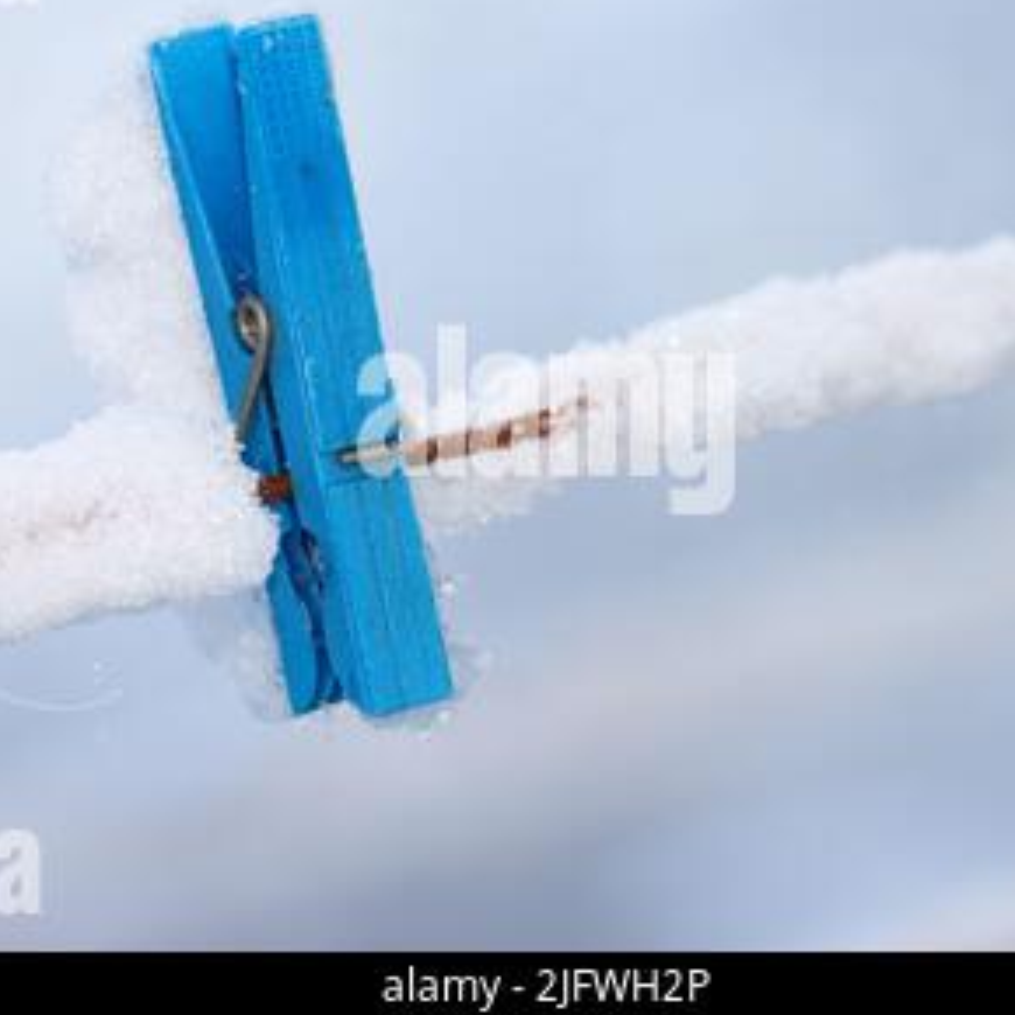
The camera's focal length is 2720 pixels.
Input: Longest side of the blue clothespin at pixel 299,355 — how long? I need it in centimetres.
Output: around 7.1 centimetres
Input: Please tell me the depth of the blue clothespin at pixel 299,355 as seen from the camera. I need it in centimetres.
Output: around 27.1 centimetres
